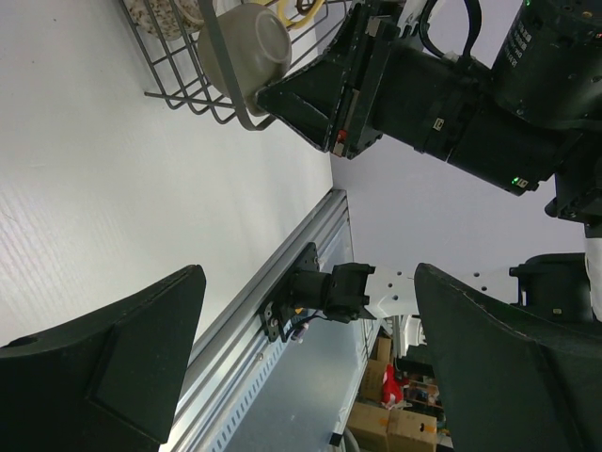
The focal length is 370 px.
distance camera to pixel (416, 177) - 77 centimeters
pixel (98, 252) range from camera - 30 centimeters
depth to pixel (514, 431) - 8 centimeters
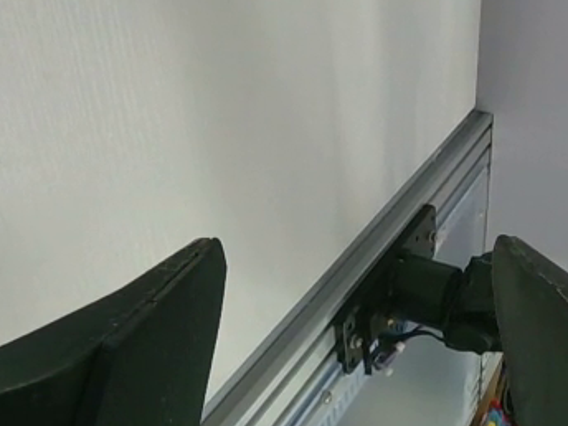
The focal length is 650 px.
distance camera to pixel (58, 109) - 27 centimeters
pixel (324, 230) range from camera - 50 centimeters
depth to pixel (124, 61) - 29 centimeters
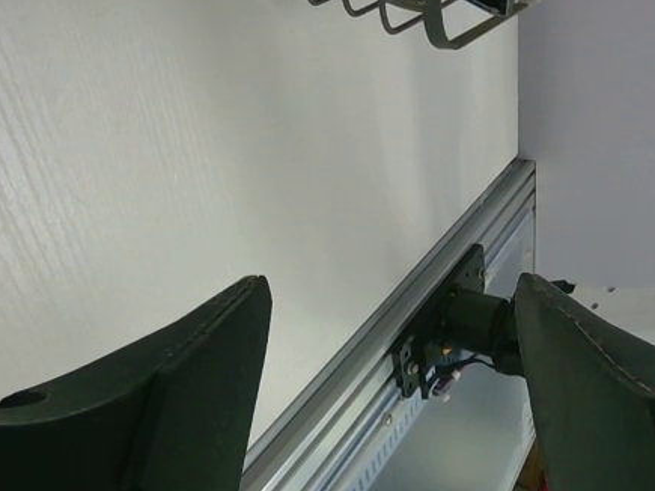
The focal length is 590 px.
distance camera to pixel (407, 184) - 52 centimeters
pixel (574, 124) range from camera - 74 centimeters
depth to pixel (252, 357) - 14 centimeters
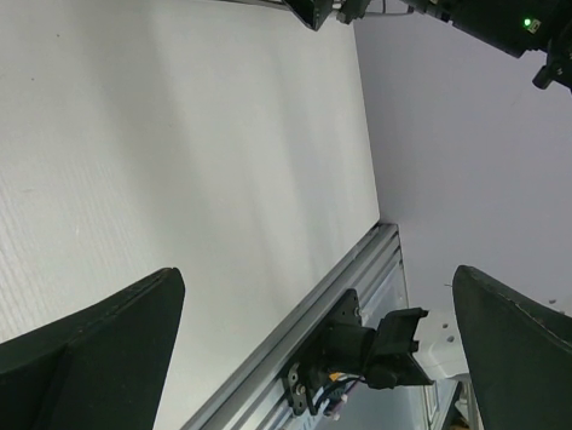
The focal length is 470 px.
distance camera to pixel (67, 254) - 33 centimeters
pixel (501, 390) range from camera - 11 centimeters
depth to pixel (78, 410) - 9 centimeters
